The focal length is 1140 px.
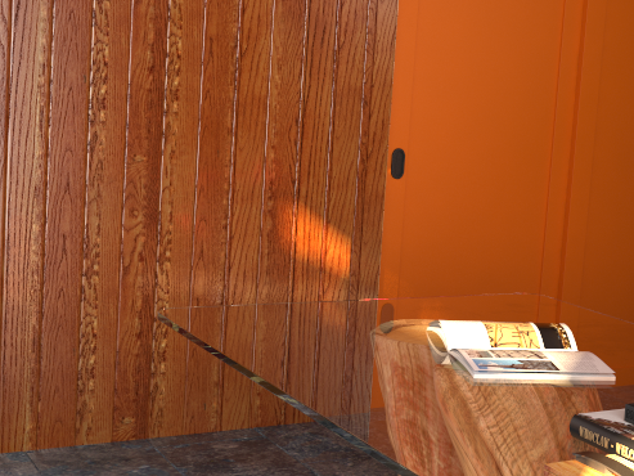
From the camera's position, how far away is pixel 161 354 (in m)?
3.76

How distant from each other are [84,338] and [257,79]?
1002 mm

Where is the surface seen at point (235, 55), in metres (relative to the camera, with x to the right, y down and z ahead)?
(-0.26, -0.59, 3.72)

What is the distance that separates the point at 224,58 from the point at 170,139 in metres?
0.32

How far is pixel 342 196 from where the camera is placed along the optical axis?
3976 millimetres

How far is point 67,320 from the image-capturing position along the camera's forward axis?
3.61m

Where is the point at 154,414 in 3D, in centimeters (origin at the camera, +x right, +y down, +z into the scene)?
(-53, 58, 379)

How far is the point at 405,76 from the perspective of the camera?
407 cm

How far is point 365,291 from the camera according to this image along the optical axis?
13.4ft

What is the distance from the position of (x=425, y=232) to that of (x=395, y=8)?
83 cm

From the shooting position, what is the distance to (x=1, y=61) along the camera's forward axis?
3.40 m

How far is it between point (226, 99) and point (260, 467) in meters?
1.18

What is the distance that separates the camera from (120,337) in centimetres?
369

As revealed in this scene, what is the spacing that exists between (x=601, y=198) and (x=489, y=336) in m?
2.20

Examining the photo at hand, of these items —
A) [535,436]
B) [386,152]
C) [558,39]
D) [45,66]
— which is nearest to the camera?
[535,436]

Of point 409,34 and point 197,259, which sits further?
point 409,34

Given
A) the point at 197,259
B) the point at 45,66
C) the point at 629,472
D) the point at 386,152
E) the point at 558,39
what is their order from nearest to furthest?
the point at 629,472 < the point at 45,66 < the point at 197,259 < the point at 386,152 < the point at 558,39

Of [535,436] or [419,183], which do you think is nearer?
[535,436]

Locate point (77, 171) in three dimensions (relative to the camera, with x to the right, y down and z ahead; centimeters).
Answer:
(-73, -20, 355)

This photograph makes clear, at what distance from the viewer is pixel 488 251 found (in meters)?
4.36

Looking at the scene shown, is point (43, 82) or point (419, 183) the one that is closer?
point (43, 82)

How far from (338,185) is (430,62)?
587mm

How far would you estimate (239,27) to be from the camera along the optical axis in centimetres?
371
